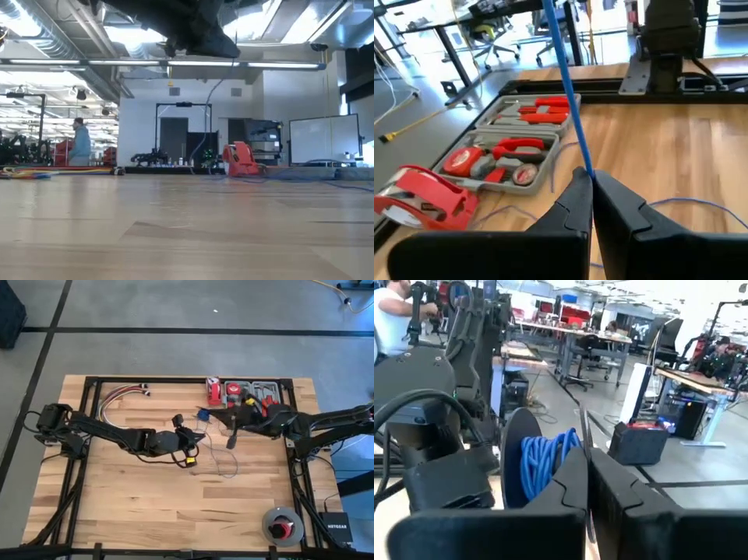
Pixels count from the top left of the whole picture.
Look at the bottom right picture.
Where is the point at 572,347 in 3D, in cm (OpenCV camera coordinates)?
(21.3, -136.8, 468.8)

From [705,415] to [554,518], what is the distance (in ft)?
12.220

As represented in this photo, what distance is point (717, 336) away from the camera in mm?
3348

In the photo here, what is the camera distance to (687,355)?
350.6 cm

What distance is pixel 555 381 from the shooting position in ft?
16.500

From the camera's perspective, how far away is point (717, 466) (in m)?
2.674

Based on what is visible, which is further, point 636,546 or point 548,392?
point 548,392

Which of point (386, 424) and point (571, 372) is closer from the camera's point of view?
point (386, 424)

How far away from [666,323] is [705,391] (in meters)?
1.317

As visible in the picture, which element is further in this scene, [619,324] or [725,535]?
[619,324]

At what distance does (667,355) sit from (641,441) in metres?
1.808

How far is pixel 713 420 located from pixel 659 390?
0.878 metres

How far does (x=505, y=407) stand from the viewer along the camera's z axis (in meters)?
2.920

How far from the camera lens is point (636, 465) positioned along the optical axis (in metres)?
2.447

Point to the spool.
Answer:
[586, 430]

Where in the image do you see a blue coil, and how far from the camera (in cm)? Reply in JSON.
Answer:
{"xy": [545, 460], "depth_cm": 12.3}

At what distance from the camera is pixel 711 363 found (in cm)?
328.1

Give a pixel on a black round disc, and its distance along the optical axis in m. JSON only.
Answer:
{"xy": [519, 455], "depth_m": 0.132}

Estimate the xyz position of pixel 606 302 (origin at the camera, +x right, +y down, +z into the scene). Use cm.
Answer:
(90.8, -234.9, 493.3)

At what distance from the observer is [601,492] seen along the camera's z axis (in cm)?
7.8
